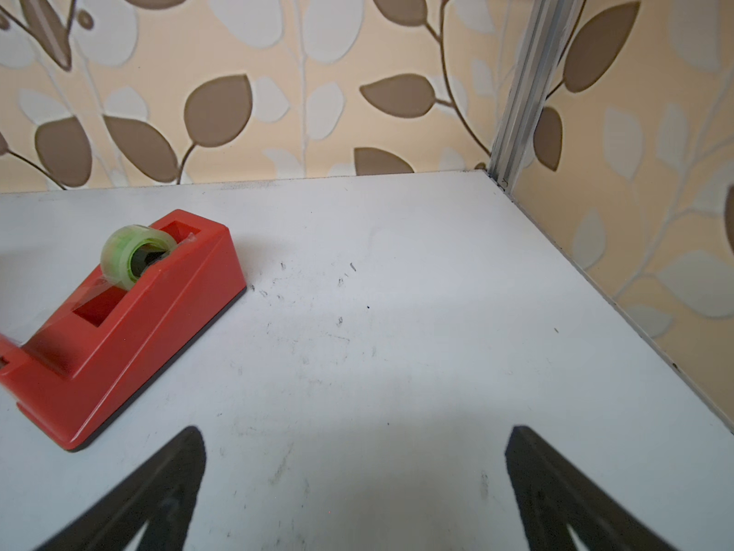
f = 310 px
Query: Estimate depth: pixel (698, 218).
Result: 0.253 meters
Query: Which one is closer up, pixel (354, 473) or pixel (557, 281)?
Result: pixel (354, 473)
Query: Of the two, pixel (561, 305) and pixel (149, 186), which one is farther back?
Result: pixel (149, 186)
